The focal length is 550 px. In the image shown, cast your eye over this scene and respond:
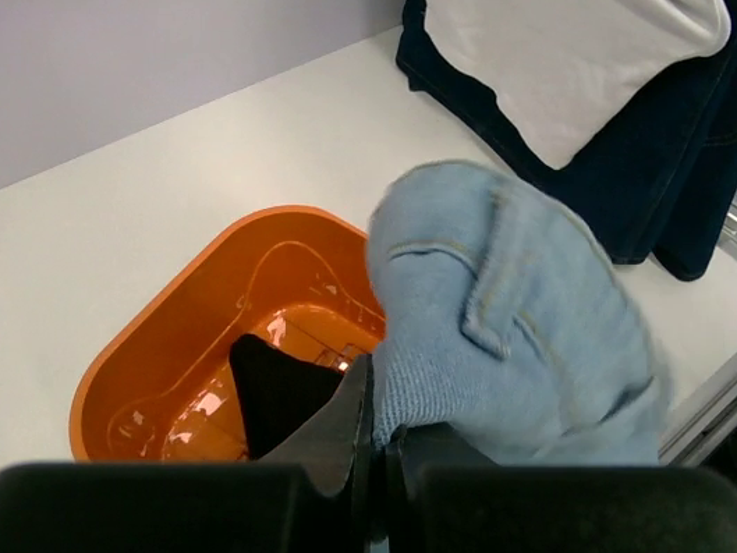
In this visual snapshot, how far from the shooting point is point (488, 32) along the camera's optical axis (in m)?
0.654

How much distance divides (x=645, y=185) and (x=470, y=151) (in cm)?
26.5

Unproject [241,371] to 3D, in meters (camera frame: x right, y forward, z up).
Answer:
(-0.125, 0.540, -0.094)

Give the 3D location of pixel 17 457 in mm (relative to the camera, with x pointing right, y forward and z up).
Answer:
(-338, 525, -175)

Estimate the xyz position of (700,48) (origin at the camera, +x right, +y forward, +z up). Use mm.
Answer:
(283, 457, 195)

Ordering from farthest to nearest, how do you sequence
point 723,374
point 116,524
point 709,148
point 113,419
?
point 723,374, point 709,148, point 113,419, point 116,524

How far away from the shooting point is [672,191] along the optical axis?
0.561 m

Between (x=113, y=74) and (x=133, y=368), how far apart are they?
421 mm

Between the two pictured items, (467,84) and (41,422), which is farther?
(467,84)

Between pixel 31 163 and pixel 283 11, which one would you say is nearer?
pixel 31 163

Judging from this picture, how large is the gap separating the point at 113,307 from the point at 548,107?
1.781ft

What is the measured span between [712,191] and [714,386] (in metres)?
0.217

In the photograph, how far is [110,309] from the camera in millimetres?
616

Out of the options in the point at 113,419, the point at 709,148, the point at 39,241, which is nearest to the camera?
the point at 113,419

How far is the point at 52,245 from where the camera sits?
2.166ft

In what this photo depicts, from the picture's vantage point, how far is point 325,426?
0.094 meters

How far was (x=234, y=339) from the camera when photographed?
55.6cm

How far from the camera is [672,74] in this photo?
1.642 feet

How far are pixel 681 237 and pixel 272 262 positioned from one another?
1.547 feet

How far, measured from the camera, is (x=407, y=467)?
74mm

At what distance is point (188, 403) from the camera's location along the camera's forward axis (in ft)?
1.746

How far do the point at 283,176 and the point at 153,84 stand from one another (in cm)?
20.6

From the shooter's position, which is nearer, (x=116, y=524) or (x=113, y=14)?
(x=116, y=524)
